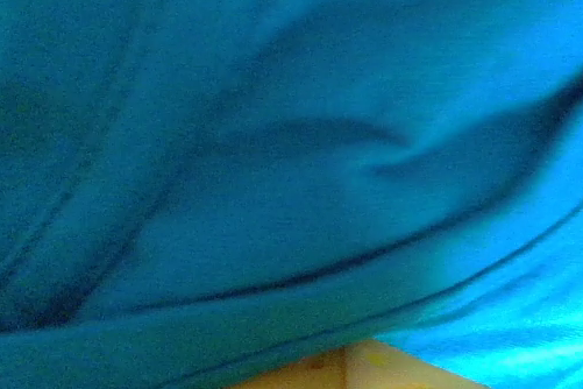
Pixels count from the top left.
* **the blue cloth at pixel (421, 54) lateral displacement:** 1.1 centimetres right
